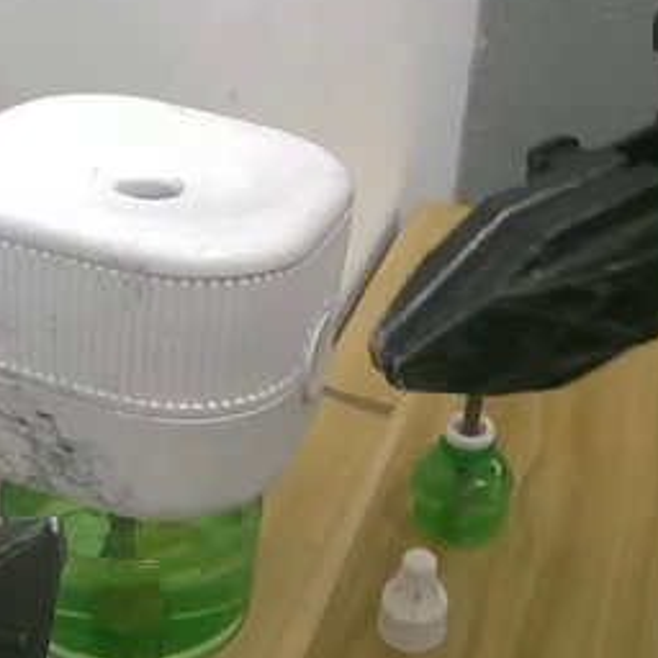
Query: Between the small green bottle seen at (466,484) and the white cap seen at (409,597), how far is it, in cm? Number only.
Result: 6.3
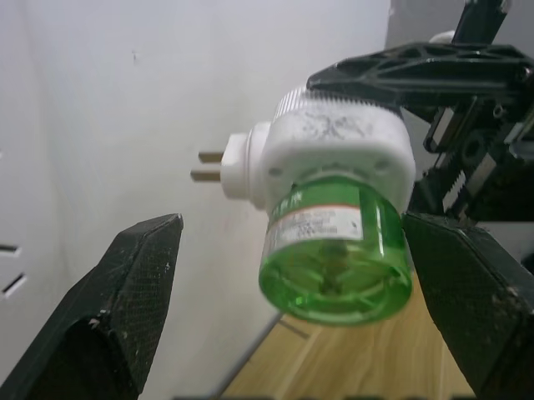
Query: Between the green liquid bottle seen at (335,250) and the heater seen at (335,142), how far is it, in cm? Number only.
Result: 2.9
